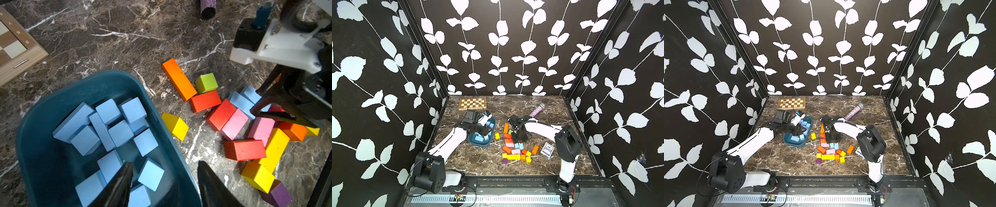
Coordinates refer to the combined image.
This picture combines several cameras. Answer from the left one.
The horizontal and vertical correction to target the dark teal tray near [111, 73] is 77 mm left and 43 mm up.
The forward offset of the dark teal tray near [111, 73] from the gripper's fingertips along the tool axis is 110 mm.
